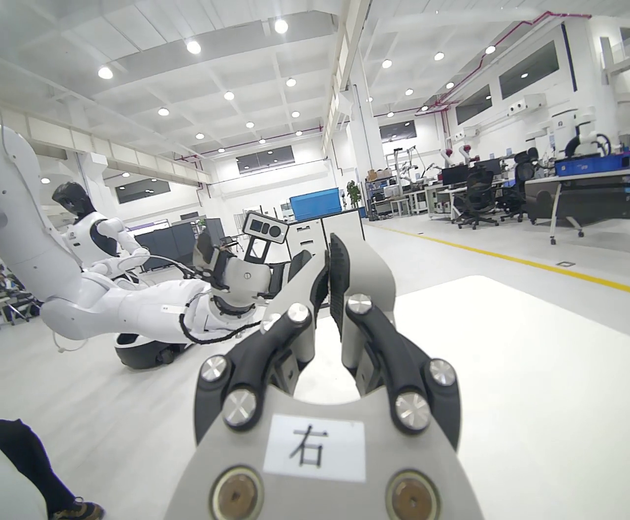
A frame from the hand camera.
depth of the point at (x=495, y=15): 3.99 metres
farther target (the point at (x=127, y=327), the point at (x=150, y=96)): the point at (x=150, y=96)
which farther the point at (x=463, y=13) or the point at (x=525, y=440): the point at (x=463, y=13)
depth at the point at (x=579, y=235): 2.54 metres
